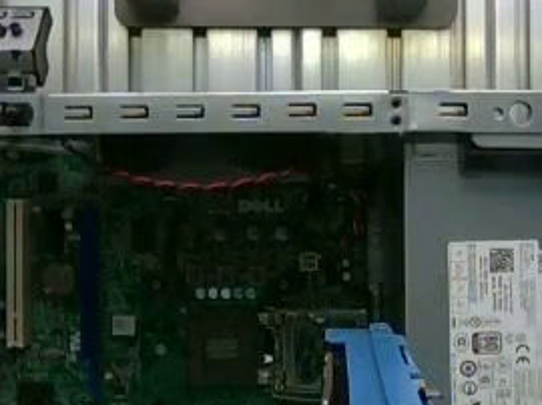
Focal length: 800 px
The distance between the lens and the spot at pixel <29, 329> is 471 millimeters.
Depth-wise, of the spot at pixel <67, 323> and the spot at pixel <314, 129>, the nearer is the spot at pixel <314, 129>.
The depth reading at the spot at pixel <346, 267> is 461 millimeters.
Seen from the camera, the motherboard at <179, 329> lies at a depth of 472 millimeters.
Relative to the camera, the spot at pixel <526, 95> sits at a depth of 307 millimeters.
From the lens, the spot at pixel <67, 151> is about 477 millimeters away.
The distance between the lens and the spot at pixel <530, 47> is 478 millimeters.
